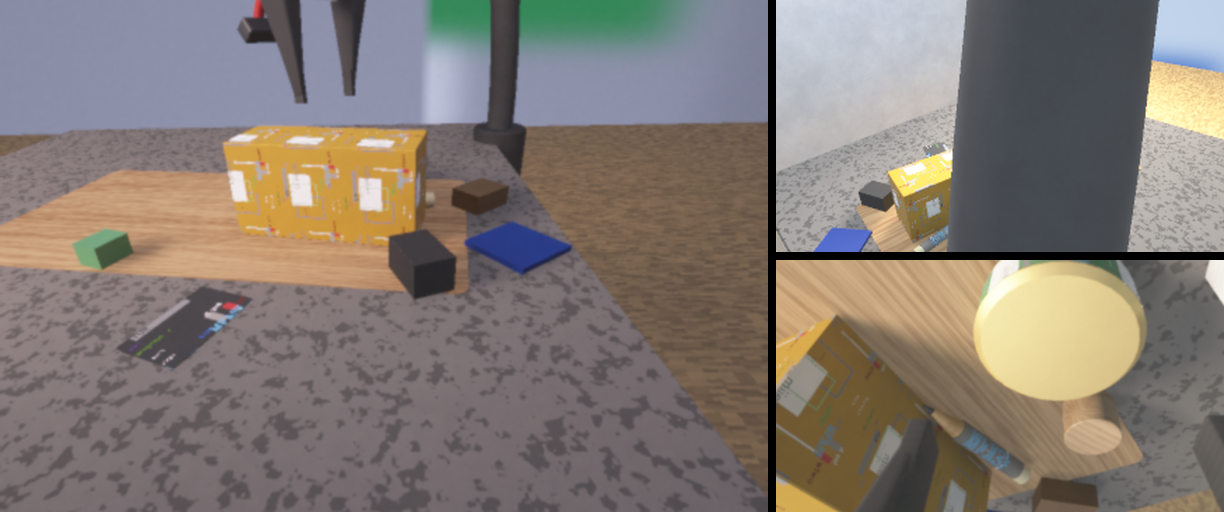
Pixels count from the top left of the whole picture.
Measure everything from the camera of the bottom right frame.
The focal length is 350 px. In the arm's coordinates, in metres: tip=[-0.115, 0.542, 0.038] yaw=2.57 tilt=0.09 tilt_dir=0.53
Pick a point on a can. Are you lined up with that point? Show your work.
Can: at (1059, 319)
Spot straight below the gripper: (1060, 318)
Gap right in the picture ≈ 0.000 m
Gap up in the picture ≈ -0.001 m
Picture right, in the arm's axes = (cos(yaw), sin(yaw)) = (cos(2.57), sin(2.57)) = (-0.841, 0.541)
Picture up, in the arm's axes = (-sin(yaw), cos(yaw)) = (-0.541, -0.841)
Move = gap right * picture right + gap up * picture up = 0.000 * (-0.841, 0.541) + (-0.001) * (-0.541, -0.841) = (0.001, 0.001) m
New position = tip + move = (-0.115, 0.542) + (0.001, 0.001) = (-0.114, 0.543) m
Length of the move = sqrt(0.001^2 + 0.001^2) = 0.001 m
Lined up (within 0.02 m)? 0.001 < 0.02, so yes
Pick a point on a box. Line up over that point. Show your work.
Box: at (820, 452)
Spot straight below the gripper: (1060, 318)
Gap right in the picture ≈ -0.115 m
Gap up in the picture ≈ -0.052 m
Picture right, in the arm's axes = (cos(yaw), sin(yaw)) = (cos(2.57), sin(2.57)) = (-0.841, 0.541)
Picture up, in the arm's axes = (-sin(yaw), cos(yaw)) = (-0.541, -0.841)
Move = gap right * picture right + gap up * picture up = -0.115 * (-0.841, 0.541) + (-0.052) * (-0.541, -0.841) = (0.125, -0.018) m
New position = tip + move = (-0.115, 0.542) + (0.125, -0.018) = (0.010, 0.524) m
Length of the move = sqrt(0.125^2 + (-0.018)^2) = 0.126 m
Already lined up (within 0.02 m)? 0.126 >= 0.02, so no
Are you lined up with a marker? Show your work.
Marker: at (982, 446)
Spot straight below the gripper: (1060, 318)
Gap right in the picture ≈ -0.053 m
Gap up in the picture ≈ -0.132 m
Picture right, in the arm's axes = (cos(yaw), sin(yaw)) = (cos(2.57), sin(2.57)) = (-0.841, 0.541)
Picture up, in the arm's axes = (-sin(yaw), cos(yaw)) = (-0.541, -0.841)
Move = gap right * picture right + gap up * picture up = -0.053 * (-0.841, 0.541) + (-0.132) * (-0.541, -0.841) = (0.116, 0.082) m
New position = tip + move = (-0.115, 0.542) + (0.116, 0.082) = (0.001, 0.624) m
Length of the move = sqrt(0.116^2 + 0.082^2) = 0.142 m
Lined up (within 0.02 m)? 0.142 >= 0.02, so no
